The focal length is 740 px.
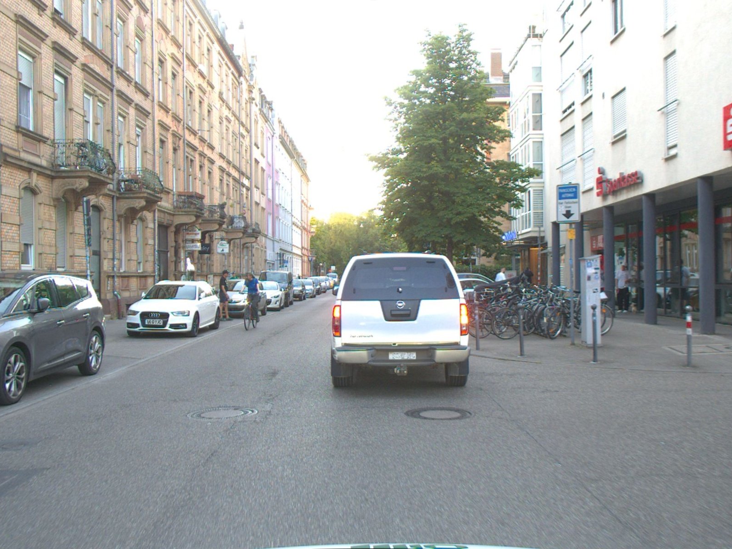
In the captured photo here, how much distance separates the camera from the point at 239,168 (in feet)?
177

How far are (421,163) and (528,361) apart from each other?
25.8 meters

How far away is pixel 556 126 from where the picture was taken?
27450 millimetres

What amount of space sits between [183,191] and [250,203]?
69.4 feet

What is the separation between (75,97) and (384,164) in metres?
17.2

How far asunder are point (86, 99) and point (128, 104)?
4.20 meters

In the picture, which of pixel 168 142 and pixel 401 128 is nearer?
pixel 168 142

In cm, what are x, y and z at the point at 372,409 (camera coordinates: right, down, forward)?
(7, 149, 855)

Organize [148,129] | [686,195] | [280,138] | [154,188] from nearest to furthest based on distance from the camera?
1. [686,195]
2. [154,188]
3. [148,129]
4. [280,138]

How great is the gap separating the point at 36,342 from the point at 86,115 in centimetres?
1617

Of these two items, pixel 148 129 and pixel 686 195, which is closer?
pixel 686 195

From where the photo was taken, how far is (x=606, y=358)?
1311 cm

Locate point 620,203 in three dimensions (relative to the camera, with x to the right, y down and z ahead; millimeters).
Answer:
(7278, -1937, 21071)

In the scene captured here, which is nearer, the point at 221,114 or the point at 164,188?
the point at 164,188

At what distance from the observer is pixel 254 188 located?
5977 centimetres

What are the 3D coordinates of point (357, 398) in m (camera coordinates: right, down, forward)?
(-0.10, 1.49, 9.32)

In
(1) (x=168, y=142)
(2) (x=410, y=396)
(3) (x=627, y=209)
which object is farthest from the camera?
(1) (x=168, y=142)

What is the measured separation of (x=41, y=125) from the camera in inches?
829

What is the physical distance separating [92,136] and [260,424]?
20.3 metres

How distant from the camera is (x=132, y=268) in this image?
29.0 meters

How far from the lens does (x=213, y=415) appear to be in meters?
8.34

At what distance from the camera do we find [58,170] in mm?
21771

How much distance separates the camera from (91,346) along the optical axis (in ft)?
39.6
